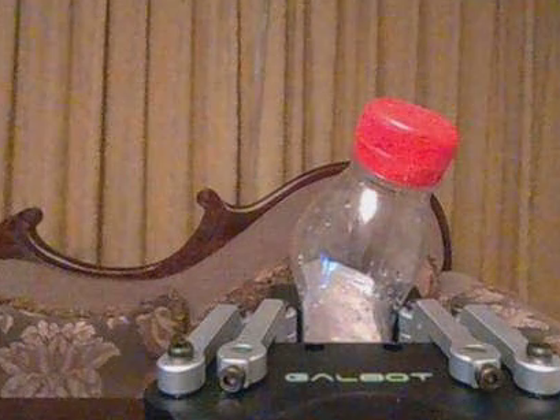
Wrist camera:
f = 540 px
<question>the depth at the spot at pixel x=492, y=233? Report lengths in meters.</question>
<answer>2.36m</answer>
<question>Please determine how far apart the spot at pixel x=525, y=149 and the spot at pixel x=80, y=148 are. Report lengths in meters.</question>
<answer>1.92m</answer>
<question>What's the camera depth reading for the spot at pixel x=121, y=107? Report lengths in meters.</question>
<answer>2.24m</answer>
